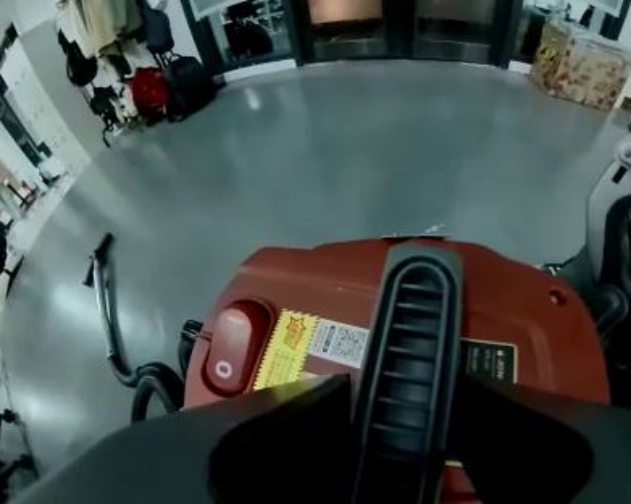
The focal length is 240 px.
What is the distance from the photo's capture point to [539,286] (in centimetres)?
10.1

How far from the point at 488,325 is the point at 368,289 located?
0.07 m

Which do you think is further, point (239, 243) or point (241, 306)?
point (239, 243)

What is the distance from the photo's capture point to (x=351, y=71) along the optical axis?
1.52 metres

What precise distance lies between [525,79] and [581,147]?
35.59 inches

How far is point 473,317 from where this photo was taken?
3.81 inches

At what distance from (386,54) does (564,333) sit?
7.264 feet

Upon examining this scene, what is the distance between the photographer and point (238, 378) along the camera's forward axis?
0.14m

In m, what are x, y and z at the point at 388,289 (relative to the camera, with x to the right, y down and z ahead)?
(0.028, 0.015, 0.092)

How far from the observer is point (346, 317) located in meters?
0.14

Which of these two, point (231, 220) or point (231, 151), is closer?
point (231, 220)

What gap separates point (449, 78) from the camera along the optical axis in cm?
120.3

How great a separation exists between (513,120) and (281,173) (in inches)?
44.19

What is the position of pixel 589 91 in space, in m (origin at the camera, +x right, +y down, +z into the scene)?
(1.657, -1.114, 0.743)

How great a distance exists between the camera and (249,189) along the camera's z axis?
96.4 centimetres

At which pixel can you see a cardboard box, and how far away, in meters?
[578,67], 0.700 meters

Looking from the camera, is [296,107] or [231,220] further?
[296,107]

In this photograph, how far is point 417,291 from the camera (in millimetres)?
86

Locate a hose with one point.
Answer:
(121,367)
